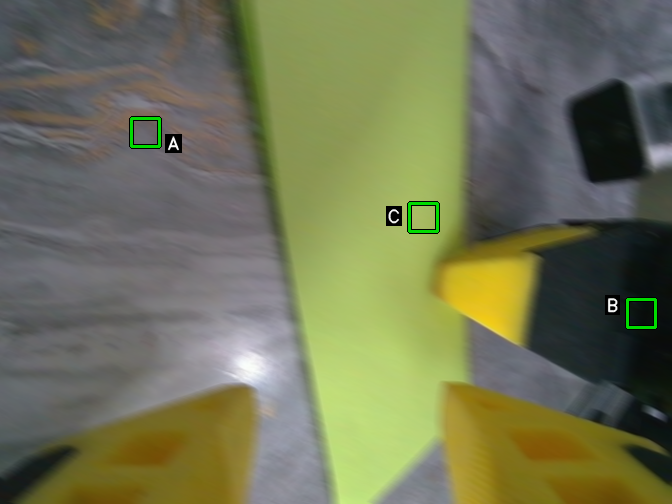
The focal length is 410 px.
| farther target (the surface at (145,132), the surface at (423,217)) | the surface at (423,217) |
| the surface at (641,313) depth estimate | 15.7 centimetres |
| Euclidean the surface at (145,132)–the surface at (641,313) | 17.8 centimetres |
